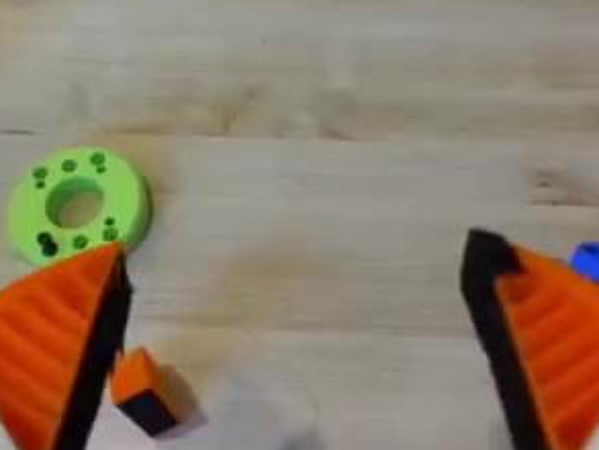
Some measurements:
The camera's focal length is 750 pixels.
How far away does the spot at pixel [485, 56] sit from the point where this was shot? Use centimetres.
It's about 55.2 centimetres away.

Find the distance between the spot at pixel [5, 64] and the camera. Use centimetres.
The camera is 56.7 centimetres from the spot at pixel [5, 64].

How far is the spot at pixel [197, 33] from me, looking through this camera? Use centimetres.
It's 57.3 centimetres away.

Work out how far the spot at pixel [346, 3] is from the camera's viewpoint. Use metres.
Estimated at 0.580 metres.

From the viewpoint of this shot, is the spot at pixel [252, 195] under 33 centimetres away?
No.

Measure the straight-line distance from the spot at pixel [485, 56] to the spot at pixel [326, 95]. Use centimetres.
12.2 centimetres

